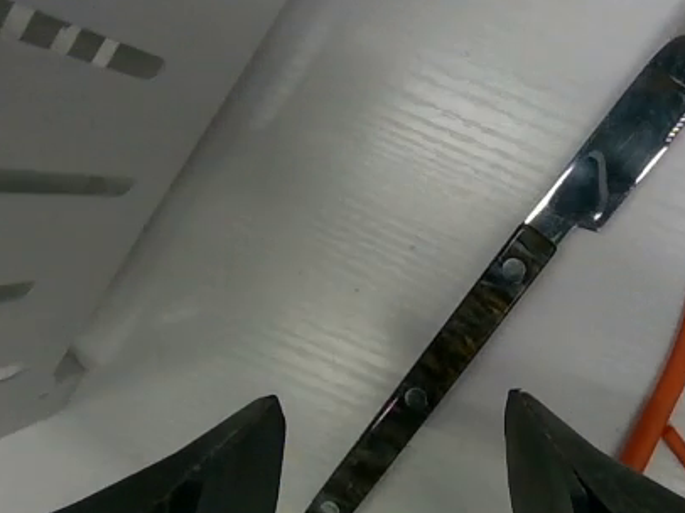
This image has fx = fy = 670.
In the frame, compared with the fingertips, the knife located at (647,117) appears higher.
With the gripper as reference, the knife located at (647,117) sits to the right.
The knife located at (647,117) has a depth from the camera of 176 mm.
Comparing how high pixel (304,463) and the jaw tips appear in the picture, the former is lower.
